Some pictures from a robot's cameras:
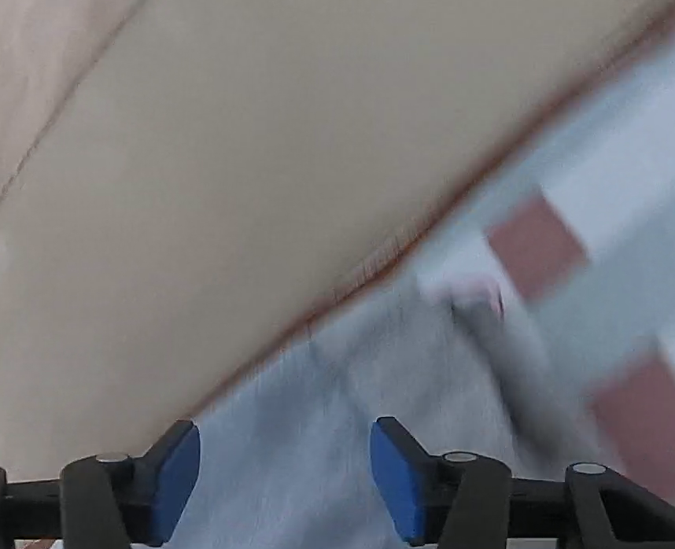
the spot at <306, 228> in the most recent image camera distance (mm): 436
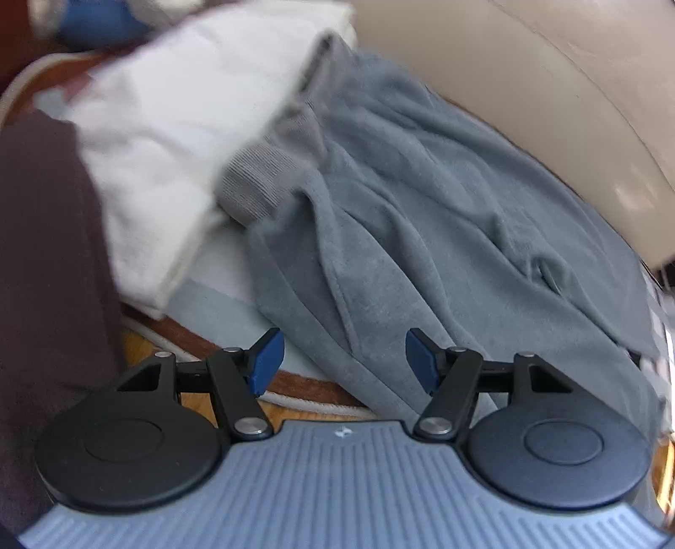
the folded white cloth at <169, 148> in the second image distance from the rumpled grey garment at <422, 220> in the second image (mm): 244
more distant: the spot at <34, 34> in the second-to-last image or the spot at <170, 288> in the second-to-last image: spot at <170, 288> in the second-to-last image
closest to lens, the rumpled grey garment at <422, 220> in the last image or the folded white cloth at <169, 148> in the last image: folded white cloth
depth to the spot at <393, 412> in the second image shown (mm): 212
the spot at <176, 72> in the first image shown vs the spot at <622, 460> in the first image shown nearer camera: spot at <622, 460> in the first image shown
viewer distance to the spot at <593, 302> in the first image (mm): 269
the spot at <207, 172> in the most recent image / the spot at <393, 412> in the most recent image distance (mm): 225
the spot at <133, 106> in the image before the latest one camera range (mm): 355
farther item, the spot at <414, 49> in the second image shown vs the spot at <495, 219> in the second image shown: spot at <414, 49> in the second image shown
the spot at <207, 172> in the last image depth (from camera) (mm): 212
